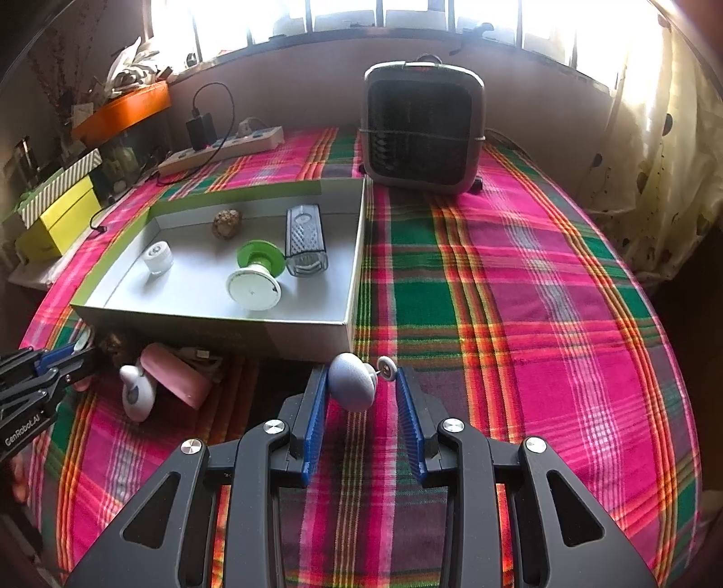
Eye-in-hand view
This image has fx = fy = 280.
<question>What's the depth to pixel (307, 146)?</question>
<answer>16 in</answer>
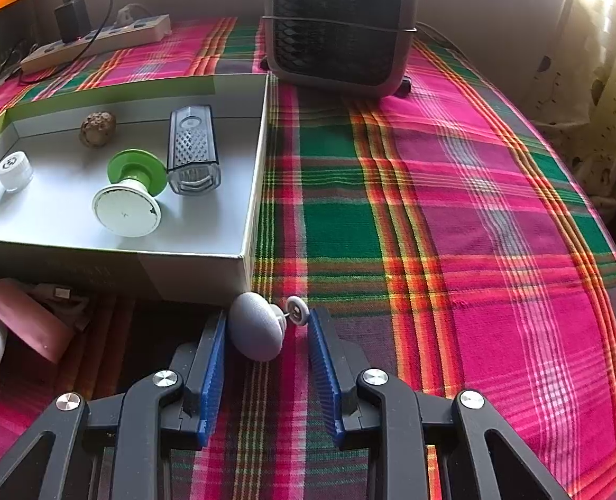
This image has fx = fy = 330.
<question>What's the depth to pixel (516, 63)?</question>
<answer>19 in</answer>
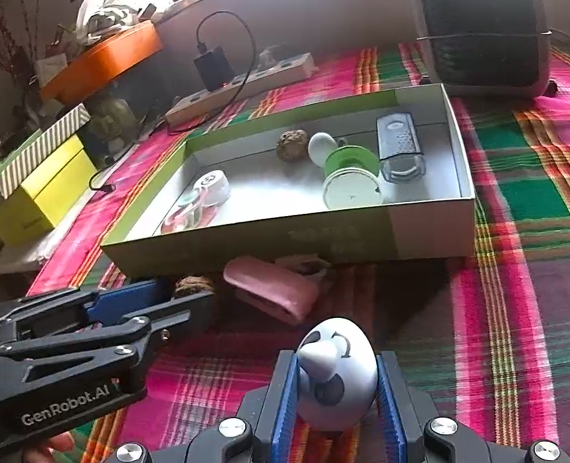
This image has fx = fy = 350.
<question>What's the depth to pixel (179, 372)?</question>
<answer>7 in</answer>
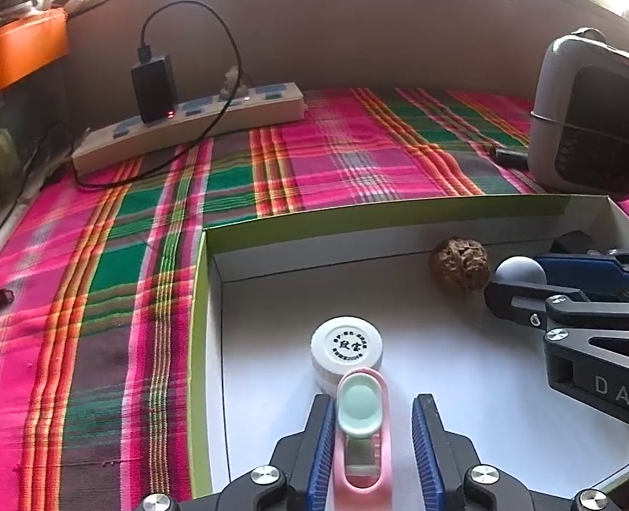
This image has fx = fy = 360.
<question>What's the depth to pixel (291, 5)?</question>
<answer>16 in</answer>
